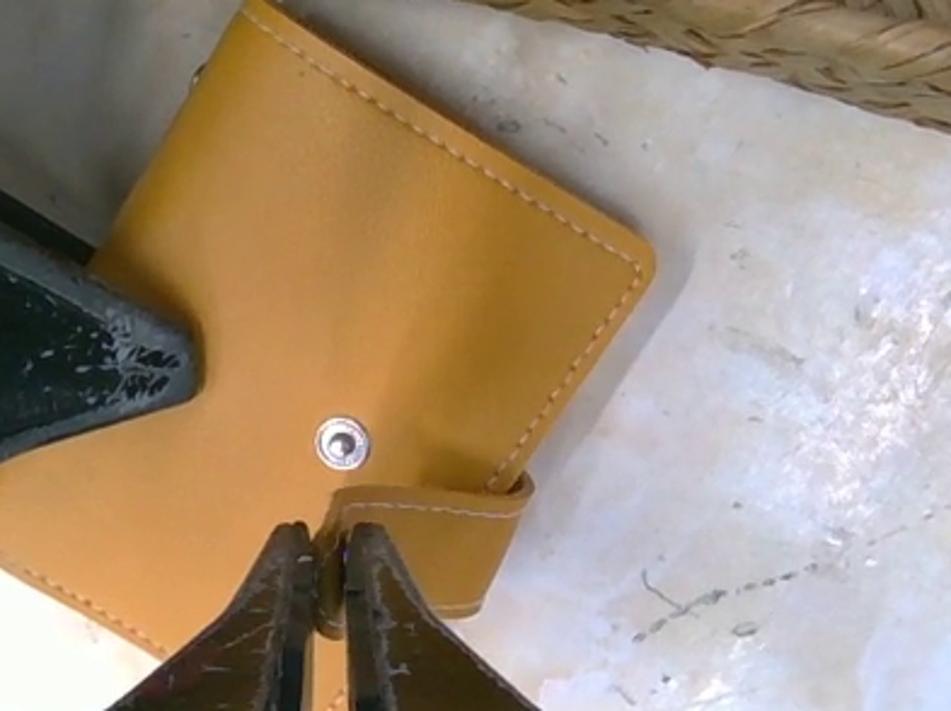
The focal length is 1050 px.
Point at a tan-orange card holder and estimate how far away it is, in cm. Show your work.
Pixel: (402, 284)
Edge pixels: (96, 261), (526, 503)
Size in pixels = √((526 - 96)² + (503 - 261)²) = 493 px
True size ≈ 7.9 cm
Depth = focal length · true size / size in pixels = 1050 · 7.9 / 493 = 16.8 cm
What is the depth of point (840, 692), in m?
0.173
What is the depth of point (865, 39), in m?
0.094
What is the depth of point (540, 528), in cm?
17.9
